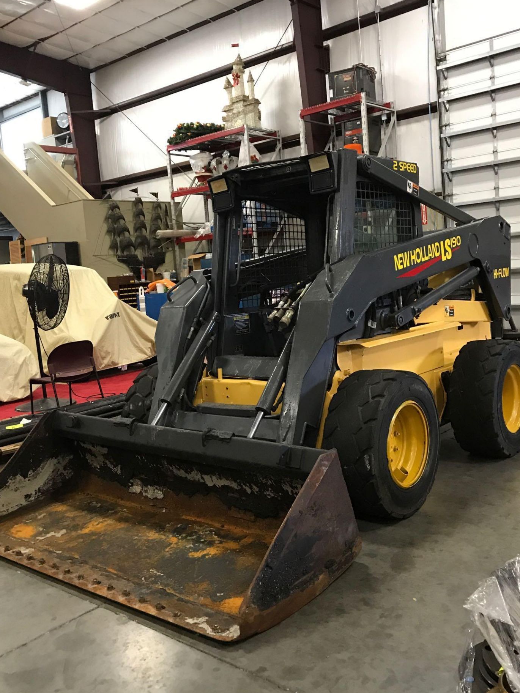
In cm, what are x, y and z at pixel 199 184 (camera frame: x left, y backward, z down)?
(117, -1249, -310)

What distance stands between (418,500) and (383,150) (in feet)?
25.3

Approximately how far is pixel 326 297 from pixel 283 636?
5.52 ft

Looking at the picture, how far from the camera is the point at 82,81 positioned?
579 inches

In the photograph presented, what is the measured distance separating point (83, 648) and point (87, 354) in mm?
4121

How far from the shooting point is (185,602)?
266 centimetres

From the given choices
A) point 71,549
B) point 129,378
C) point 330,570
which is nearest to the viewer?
point 330,570

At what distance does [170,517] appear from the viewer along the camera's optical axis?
354cm

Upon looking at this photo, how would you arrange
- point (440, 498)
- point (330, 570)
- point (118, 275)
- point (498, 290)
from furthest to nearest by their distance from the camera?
point (118, 275), point (498, 290), point (440, 498), point (330, 570)

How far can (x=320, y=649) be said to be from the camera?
242 cm

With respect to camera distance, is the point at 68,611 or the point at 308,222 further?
the point at 308,222

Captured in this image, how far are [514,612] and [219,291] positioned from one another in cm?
301

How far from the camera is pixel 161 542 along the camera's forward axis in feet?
10.6

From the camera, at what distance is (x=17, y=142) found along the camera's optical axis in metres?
17.2

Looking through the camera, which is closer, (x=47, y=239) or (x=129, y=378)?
(x=129, y=378)

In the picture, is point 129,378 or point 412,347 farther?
point 129,378

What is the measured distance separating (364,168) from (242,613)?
259cm

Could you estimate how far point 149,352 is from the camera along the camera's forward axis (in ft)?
30.8

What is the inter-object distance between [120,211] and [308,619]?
36.3 ft

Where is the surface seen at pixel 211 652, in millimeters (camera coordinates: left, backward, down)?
(180, -2440, 1149)

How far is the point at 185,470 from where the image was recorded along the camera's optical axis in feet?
11.4

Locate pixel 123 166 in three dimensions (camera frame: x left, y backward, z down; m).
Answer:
(3.07, -14.65, -4.04)

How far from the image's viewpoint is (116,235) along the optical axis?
12657 millimetres
